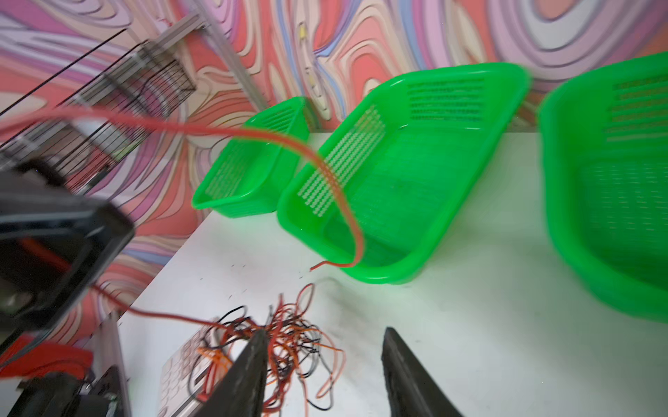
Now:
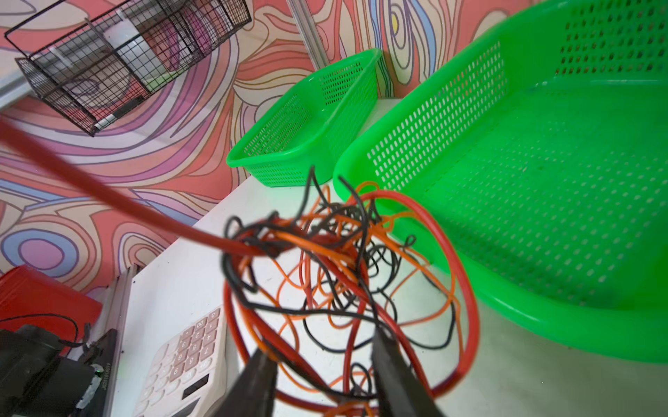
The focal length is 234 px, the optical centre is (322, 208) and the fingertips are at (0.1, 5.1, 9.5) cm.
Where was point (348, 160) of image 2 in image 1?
[285, 199]
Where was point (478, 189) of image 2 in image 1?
[369, 203]
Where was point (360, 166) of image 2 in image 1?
[294, 201]
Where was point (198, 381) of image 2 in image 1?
[204, 370]
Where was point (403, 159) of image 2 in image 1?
[324, 190]
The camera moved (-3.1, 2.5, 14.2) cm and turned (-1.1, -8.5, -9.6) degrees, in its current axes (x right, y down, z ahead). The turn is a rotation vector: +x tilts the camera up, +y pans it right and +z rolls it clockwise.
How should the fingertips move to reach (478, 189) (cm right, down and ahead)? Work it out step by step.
Match in image 1: (369, 203)
Lens distortion: small
Without the rotation = (369, 203) rotated by (1.1, 8.5, 9.6) degrees = (407, 209)
Parallax in x = 407 - 478 = -71 px
Pixels from centre = 407 - 322 = 85 px
Depth = (focal length × move right - pixels from centre × move ahead) / parallax = (234 × (-3.1) - 85 × 14.2) / (-71) = (-725.4 - 1207) / (-71) = -1932.4 / (-71) = 27.2 cm
Right of the camera = (x - centre x) × depth / focal length = (478 - 322) × 27.2 / 234 = 18.1 cm
Down from the camera = (y - centre y) × depth / focal length = (189 - 208) × 27.2 / 234 = -2.2 cm
Offset = (right, down, depth) - fingertips = (18.1, -2.2, 27.2) - (0.1, 5.1, 9.5) = (18.0, -7.3, 17.7) cm
Would the fingertips close on that exact spot? no
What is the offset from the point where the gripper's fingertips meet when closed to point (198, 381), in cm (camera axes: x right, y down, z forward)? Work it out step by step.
Match in image 1: (204, 370)
Lens distortion: small, but non-square pixels can throw off triangulation
Depth ≈ 25.0 cm
Right of the camera ≈ -13.2 cm
Down from the camera ≈ 17.3 cm
Offset = (right, down, depth) - fingertips = (-13.2, 17.3, 25.0) - (0.1, 5.1, 9.5) = (-13.3, 12.2, 15.5) cm
Would the fingertips close on that exact spot? no
